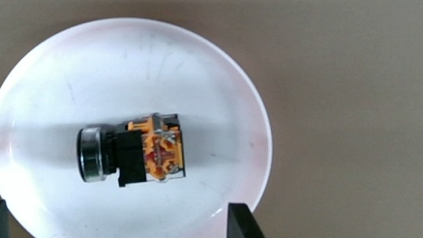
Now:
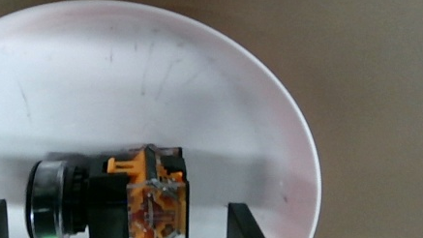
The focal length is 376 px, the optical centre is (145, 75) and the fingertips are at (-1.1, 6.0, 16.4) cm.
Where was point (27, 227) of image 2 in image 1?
[80, 171]
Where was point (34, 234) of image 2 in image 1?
[85, 175]
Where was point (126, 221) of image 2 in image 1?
[143, 161]
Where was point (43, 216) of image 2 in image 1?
[89, 162]
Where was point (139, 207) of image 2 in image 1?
[151, 150]
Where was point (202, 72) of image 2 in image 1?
[185, 61]
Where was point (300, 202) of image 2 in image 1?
[259, 144]
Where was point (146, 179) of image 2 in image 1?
[154, 130]
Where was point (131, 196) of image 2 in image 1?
[145, 142]
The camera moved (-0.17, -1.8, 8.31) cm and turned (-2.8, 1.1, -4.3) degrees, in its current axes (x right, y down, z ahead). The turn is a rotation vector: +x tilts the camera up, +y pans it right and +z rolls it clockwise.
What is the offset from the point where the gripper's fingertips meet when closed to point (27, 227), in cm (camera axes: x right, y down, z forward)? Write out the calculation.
Match in image 1: (80, 171)
Lens distortion: small
With the camera's turn undone = (80, 171) rotated by (2.8, -1.1, 4.3) degrees = (67, 147)
Shift in y = 147 − 227 = -80 px
Pixels from centre = 147 − 75 = 72 px
Depth = (focal length × move down − pixels from centre × move ahead) ÷ shift = (376 × (-1.8) − 72 × 8.31) ÷ (-80) = (-676.8 − 598.32) ÷ (-80) = -1275.12 ÷ (-80) = 15.9 cm
Right of the camera ≈ -5.1 cm
Down from the camera ≈ 6.6 cm
From the fingertips = (right, down, depth) − fingertips = (-5.1, 6.6, 15.9) − (-1.1, 6.0, 16.4) = (-4.0, 0.6, -0.5) cm
Would the fingertips close on that exact spot? maybe
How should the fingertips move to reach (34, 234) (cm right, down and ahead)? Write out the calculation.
Match in image 1: (85, 175)
Lens distortion: small
With the camera's turn undone = (85, 175) rotated by (2.8, -1.1, 4.3) degrees = (72, 151)
Shift in y = 151 − 234 = -83 px
Pixels from centre = 151 − 75 = 76 px
Depth = (focal length × move down − pixels from centre × move ahead) ÷ shift = (376 × (-1.8) − 76 × 8.31) ÷ (-83) = (-676.8 − 631.56) ÷ (-83) = -1308.36 ÷ (-83) = 15.8 cm
Right of the camera = (x − centre x) × depth ÷ focal length = (34 − 145) × 15.8 ÷ 376 = -4.7 cm
Down from the camera = (y − centre y) × depth ÷ focal length = (234 − 75) × 15.8 ÷ 376 = 6.7 cm
From the fingertips = (right, down, depth) − fingertips = (-4.7, 6.7, 15.8) − (-1.1, 6.0, 16.4) = (-3.6, 0.7, -0.6) cm
Would the fingertips close on that exact spot? maybe
